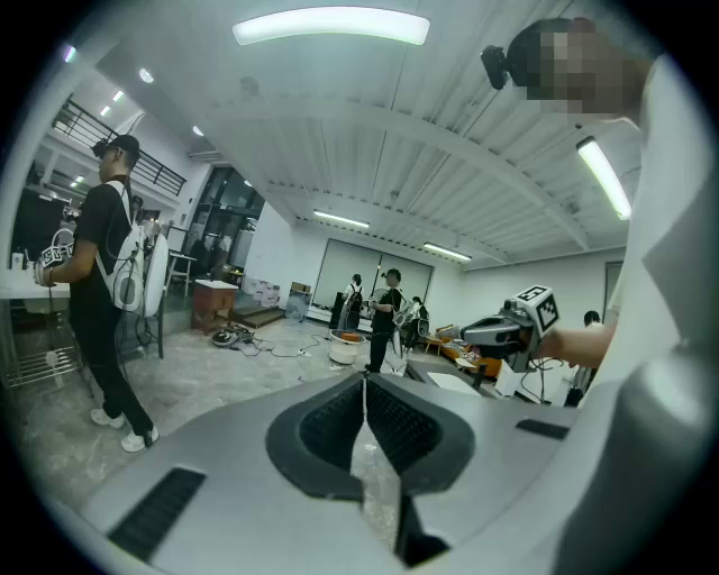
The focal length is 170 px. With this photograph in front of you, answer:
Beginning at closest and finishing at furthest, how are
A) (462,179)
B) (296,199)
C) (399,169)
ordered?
(462,179) → (399,169) → (296,199)

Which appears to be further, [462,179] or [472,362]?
[472,362]

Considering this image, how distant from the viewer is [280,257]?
4.96m

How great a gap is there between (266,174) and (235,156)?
2.860ft

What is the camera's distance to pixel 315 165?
89.01 inches

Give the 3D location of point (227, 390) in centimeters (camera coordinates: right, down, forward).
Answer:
(-130.8, 99.3, 124.8)

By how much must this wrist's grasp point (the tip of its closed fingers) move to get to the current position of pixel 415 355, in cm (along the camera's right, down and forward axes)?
(133.1, 162.4, 387.4)

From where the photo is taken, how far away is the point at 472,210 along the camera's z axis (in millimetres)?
2272

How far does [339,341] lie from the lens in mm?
2560

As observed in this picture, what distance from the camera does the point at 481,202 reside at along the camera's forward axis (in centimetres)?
200.0

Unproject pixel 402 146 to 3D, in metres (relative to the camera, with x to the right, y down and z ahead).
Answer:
(0.463, -1.609, 1.553)

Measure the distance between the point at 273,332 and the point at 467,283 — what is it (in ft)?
17.64

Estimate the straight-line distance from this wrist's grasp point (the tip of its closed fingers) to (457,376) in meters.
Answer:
1.52

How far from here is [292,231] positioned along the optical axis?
16.353 feet

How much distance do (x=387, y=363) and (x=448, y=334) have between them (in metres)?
2.44

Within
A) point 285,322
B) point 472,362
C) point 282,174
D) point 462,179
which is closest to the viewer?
point 462,179

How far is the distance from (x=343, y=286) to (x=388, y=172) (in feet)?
11.83

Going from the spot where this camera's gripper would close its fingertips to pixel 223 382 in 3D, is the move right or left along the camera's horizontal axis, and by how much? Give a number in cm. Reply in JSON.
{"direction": "left", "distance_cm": 143.2}

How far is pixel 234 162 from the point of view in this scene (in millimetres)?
1929

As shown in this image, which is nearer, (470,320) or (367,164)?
(367,164)

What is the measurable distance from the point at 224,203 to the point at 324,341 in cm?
670.0

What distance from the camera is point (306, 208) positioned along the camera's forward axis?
13.238ft

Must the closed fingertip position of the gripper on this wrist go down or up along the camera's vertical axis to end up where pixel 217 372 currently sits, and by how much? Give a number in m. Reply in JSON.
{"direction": "down", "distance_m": 0.871}

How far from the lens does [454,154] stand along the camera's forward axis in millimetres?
1259

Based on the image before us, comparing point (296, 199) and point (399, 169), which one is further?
point (296, 199)

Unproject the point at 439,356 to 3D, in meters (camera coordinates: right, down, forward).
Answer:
(2.147, 1.870, 4.240)

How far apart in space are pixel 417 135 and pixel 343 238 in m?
4.01
